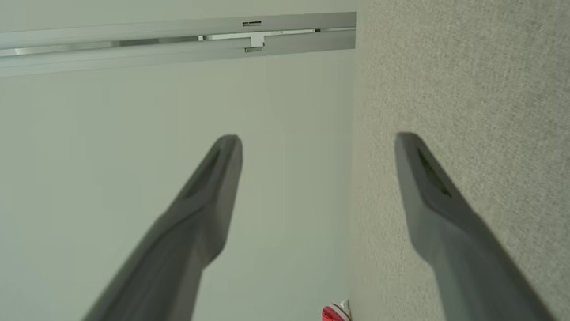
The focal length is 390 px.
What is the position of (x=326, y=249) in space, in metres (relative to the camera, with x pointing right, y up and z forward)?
(0.107, -0.218, 0.993)

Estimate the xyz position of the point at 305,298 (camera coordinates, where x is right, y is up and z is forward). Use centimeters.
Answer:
(5.8, -36.4, 108.3)

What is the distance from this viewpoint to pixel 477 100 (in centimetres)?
17.2

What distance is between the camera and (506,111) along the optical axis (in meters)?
0.155

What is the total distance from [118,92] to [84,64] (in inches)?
2.96

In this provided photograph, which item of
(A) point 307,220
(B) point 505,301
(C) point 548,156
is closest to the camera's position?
(B) point 505,301

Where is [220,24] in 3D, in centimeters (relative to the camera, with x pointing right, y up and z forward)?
(-11.5, 24.4, 68.6)

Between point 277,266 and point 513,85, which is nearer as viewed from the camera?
point 513,85

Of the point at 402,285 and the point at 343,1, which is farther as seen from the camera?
the point at 343,1

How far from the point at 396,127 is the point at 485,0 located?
0.415ft

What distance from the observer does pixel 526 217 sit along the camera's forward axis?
6.05 inches

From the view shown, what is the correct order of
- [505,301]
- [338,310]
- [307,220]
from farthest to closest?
[307,220]
[338,310]
[505,301]

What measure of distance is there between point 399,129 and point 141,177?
69.2 centimetres

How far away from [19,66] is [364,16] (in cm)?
65.8

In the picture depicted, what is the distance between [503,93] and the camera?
155 millimetres

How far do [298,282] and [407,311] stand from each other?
77.5cm

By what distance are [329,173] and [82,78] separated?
52.7 cm

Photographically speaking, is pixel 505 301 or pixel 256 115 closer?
pixel 505 301

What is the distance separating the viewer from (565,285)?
14.0 cm

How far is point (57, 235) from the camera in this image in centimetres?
91.0

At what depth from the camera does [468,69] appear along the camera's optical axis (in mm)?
176

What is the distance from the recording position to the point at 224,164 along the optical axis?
0.095 m

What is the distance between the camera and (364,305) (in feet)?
1.535
